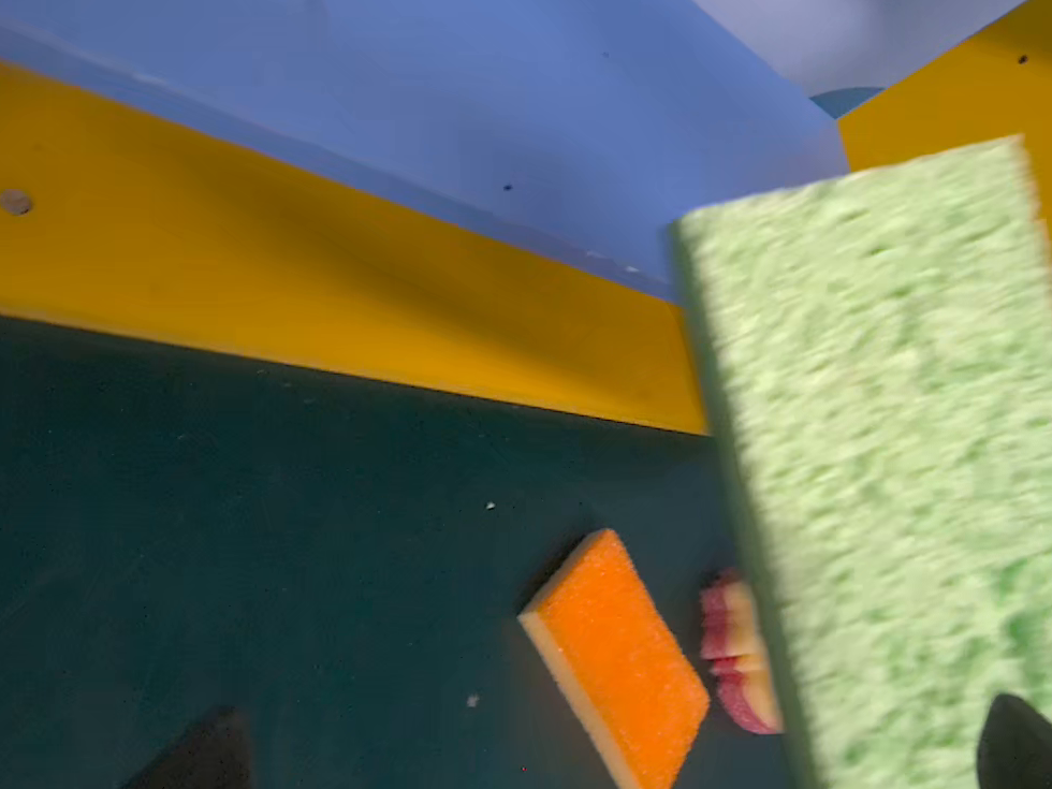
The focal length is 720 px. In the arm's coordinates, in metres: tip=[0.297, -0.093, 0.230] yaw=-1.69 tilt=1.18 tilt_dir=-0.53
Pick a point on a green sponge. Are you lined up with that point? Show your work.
Green sponge: pixel (920, 501)
Spot straight below the gripper: (106, 777)
Offset right in the image ≈ 0.058 m
Offset up in the image ≈ 0.037 m
Image right, in the arm's axes = (cos(yaw), sin(yaw)) = (cos(-1.69), sin(-1.69)) = (-0.119, -0.993)
Image up, in the arm's axes = (-sin(yaw), cos(yaw)) = (0.993, -0.119)
Move = offset right × image right + offset up × image up = 0.058 × (-0.119, -0.993) + 0.037 × (0.993, -0.119) = (0.030, -0.062) m
New position = tip + move = (0.297, -0.093) + (0.030, -0.062) = (0.327, -0.155) m
Distance to move = √(0.030² + (-0.062)²) = 0.069 m
Lined up (within 0.02 m)? 0.069 ≥ 0.02, so no
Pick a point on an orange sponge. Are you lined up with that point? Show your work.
Orange sponge: pixel (619, 667)
Spot straight below the gripper: (106, 777)
Offset right in the image ≈ 0.219 m
Offset up in the image ≈ 0.047 m
Image right, in the arm's axes = (cos(yaw), sin(yaw)) = (cos(-1.69), sin(-1.69)) = (-0.119, -0.993)
Image up, in the arm's axes = (-sin(yaw), cos(yaw)) = (0.993, -0.119)
Move = offset right × image right + offset up × image up = 0.219 × (-0.119, -0.993) + 0.047 × (0.993, -0.119) = (0.021, -0.223) m
New position = tip + move = (0.297, -0.093) + (0.021, -0.223) = (0.318, -0.316) m
Distance to move = √(0.021² + (-0.223)²) = 0.224 m
Lined up (within 0.02 m)? 0.224 ≥ 0.02, so no
